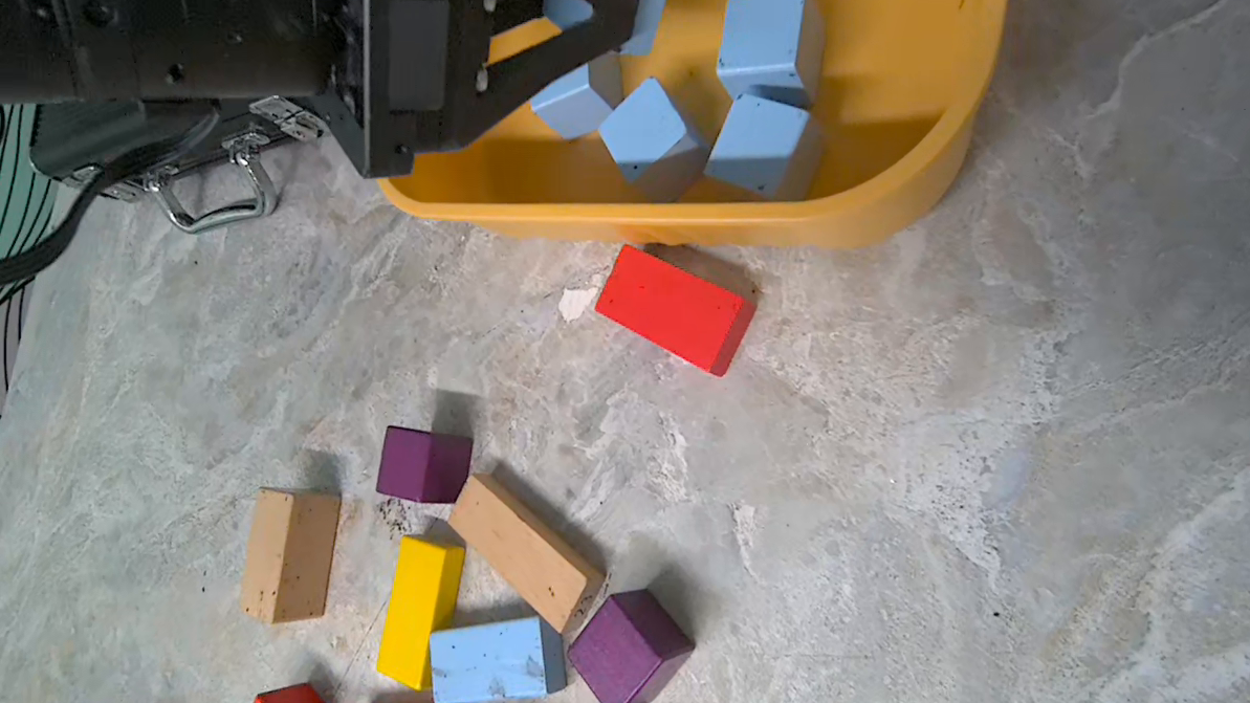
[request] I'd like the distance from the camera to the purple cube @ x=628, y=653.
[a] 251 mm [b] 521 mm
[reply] a
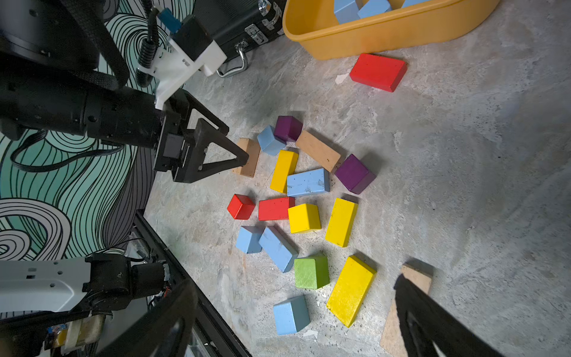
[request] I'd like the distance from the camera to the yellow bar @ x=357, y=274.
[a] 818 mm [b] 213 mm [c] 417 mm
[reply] b
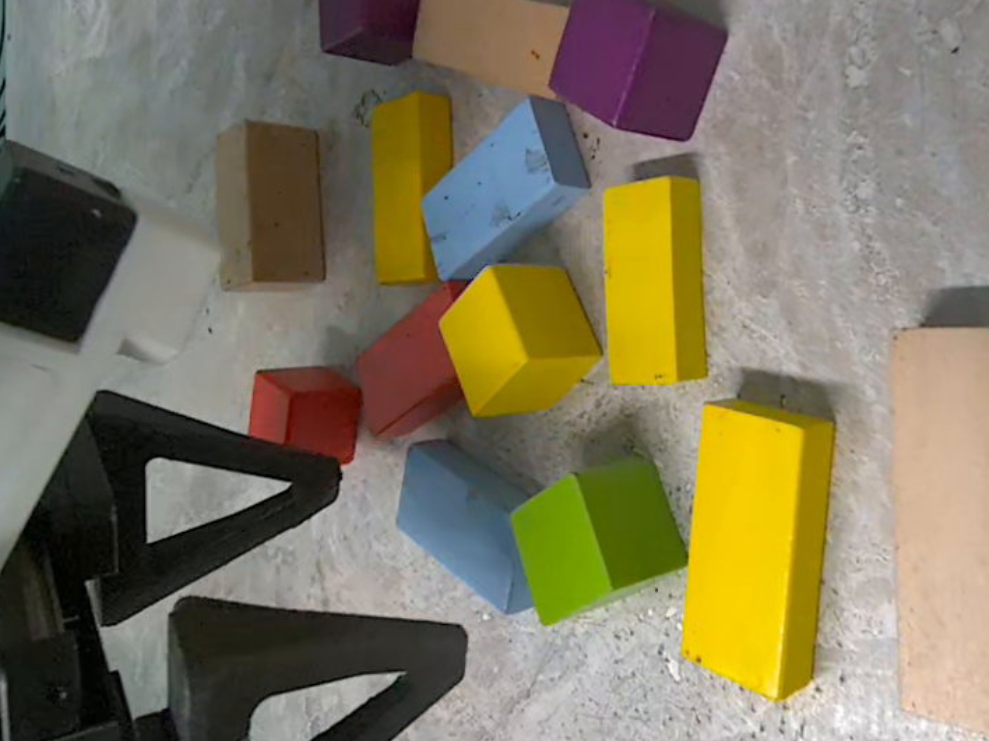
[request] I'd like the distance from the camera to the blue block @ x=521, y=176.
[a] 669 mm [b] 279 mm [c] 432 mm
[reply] b
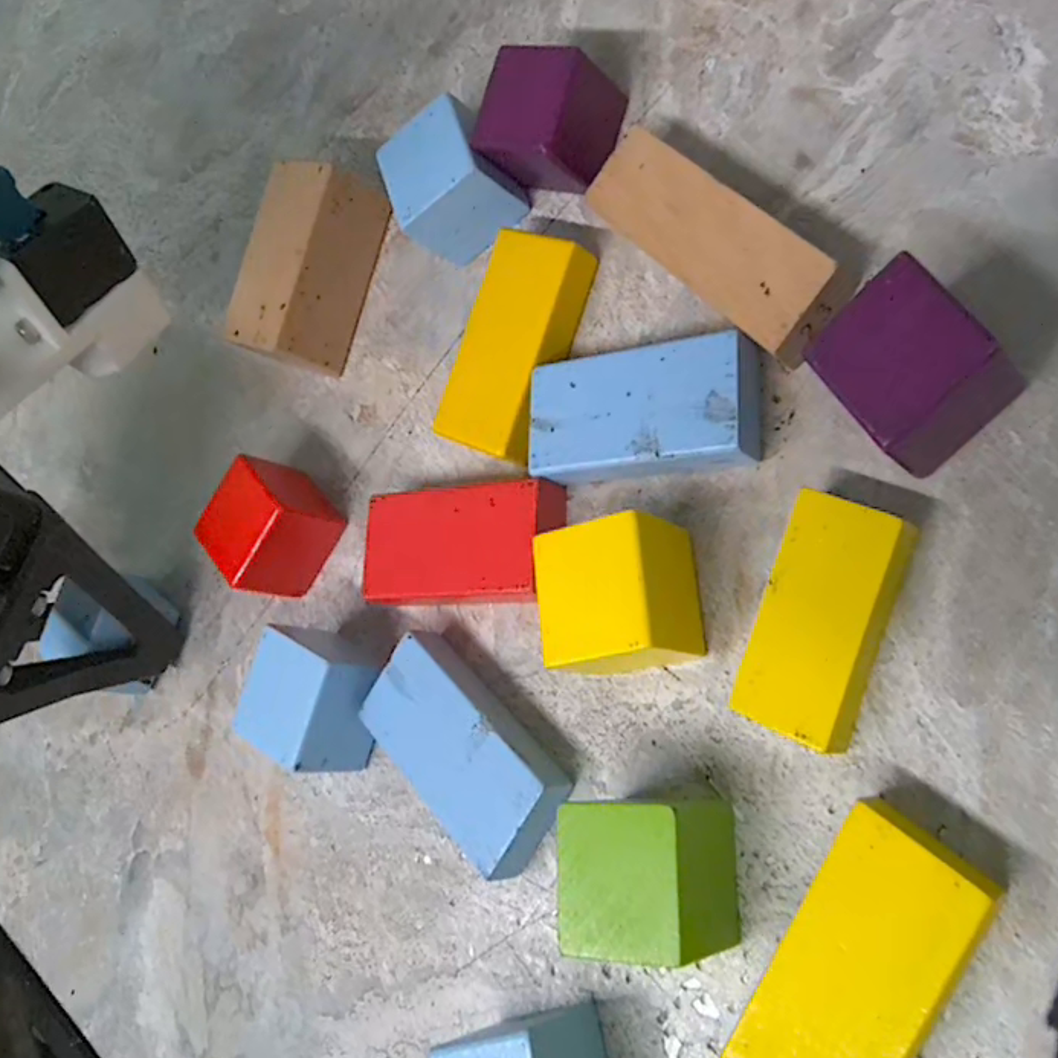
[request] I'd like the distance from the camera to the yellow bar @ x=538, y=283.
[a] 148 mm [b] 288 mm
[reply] b
